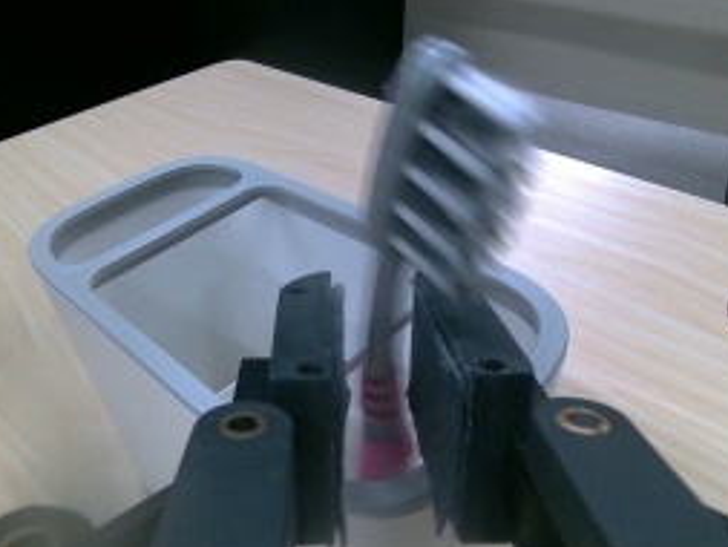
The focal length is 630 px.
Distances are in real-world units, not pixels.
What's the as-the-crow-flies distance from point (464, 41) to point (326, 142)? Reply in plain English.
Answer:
Straight line: 1.435 meters.
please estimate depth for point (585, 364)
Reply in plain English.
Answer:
The camera is 0.285 meters from point (585, 364).
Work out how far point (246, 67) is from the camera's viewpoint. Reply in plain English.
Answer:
Roughly 0.653 meters from the viewpoint.
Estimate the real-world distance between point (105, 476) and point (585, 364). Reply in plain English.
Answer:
~0.212 meters
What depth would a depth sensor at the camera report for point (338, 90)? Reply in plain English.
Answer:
Roughly 0.579 meters from the viewpoint.
